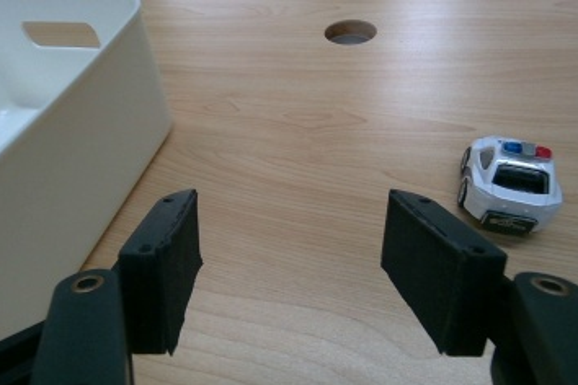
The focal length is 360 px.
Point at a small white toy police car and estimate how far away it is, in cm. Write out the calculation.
Pixel: (510, 191)
Endpoints: (506, 232), (515, 140)
Apparent size = √((515 − 506)² + (232 − 140)²) = 92 px
Actual size ≈ 4.7 cm
Distance from the camera = focal length × actual size / apparent size = 360 × 4.7 / 92 = 18.4 cm
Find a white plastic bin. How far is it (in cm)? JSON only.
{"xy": [43, 118], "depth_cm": 15.2}
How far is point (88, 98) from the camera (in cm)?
17.8
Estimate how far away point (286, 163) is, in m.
0.242
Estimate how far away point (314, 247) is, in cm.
19.9
